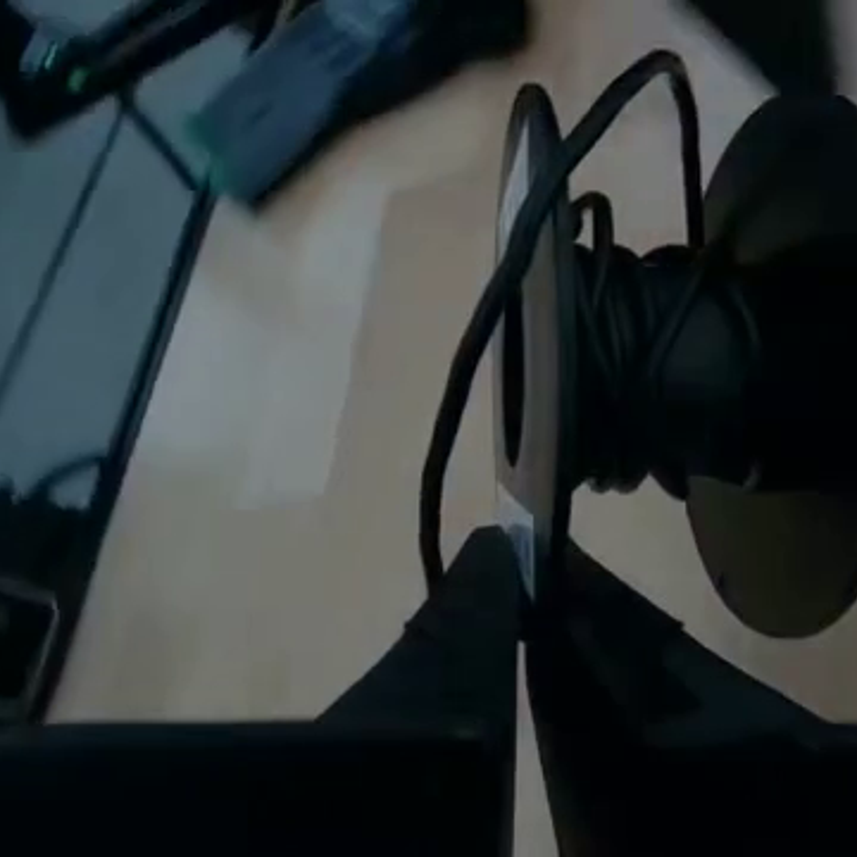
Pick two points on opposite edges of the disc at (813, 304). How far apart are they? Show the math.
Physical size ≈ 7.0 cm
Opposite edges: (791, 637), (828, 96)
Size in pixels = sqrt((828 - 791)^2 + (637 - 96)^2) = 542 px
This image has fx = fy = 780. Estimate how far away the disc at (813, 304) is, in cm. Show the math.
Distance = focal length * physical size / size in pixels = 780 * 7.0 / 542 = 10.1 cm
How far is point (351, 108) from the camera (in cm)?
35.9
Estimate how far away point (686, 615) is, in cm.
18.4
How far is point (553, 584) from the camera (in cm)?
8.5
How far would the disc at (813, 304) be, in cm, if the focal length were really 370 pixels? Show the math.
Distance = focal length * physical size / size in pixels = 370 * 7.0 / 542 = 4.8 cm
